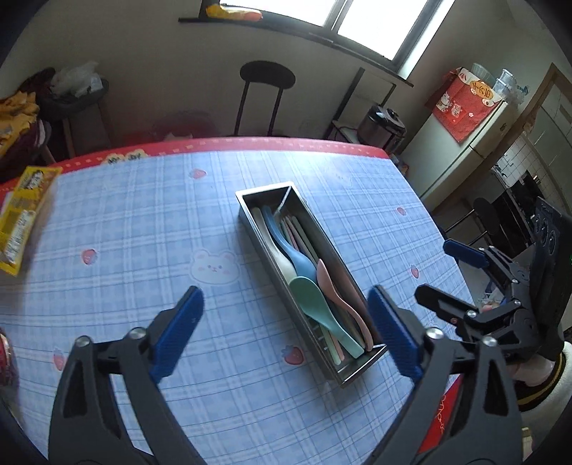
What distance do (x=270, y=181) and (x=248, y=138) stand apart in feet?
0.433

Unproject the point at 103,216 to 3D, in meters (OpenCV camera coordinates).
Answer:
(-0.277, -0.020, 0.250)

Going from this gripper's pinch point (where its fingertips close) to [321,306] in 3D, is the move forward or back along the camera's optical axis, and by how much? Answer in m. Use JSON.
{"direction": "forward", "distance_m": 0.134}

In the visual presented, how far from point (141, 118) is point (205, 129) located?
1.200 ft

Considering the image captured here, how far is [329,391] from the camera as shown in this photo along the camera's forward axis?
22.5cm

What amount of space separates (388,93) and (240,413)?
180.3 centimetres

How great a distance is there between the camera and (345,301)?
297mm

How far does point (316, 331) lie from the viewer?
26.9cm

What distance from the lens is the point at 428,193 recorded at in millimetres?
1563

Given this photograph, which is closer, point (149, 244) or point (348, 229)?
point (149, 244)

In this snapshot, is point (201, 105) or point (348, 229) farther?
point (201, 105)

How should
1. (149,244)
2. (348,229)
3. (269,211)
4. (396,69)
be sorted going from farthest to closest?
1. (396,69)
2. (348,229)
3. (269,211)
4. (149,244)

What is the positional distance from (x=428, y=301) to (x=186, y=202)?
32.9 centimetres

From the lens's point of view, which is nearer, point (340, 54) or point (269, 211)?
point (269, 211)

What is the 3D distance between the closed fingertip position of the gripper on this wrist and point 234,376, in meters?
0.166

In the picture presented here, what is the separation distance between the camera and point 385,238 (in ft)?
1.340

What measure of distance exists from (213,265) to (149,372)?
0.230 m

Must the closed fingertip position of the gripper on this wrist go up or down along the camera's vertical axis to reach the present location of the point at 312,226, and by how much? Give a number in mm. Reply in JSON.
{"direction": "up", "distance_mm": 40}

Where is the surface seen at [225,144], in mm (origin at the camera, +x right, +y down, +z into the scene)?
(-122, -173, 412)

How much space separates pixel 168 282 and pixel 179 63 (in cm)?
99.5

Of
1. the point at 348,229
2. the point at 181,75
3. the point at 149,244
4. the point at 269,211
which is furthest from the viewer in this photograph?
the point at 181,75

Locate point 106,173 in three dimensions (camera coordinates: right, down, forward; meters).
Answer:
(-0.319, -0.100, 0.286)

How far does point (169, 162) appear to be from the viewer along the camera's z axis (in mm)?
344

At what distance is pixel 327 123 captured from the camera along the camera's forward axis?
139.7cm

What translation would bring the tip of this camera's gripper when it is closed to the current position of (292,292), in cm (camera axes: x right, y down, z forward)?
(0.8, 4.2, 13.0)

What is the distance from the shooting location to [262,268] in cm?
29.7

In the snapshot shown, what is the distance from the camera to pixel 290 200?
351mm
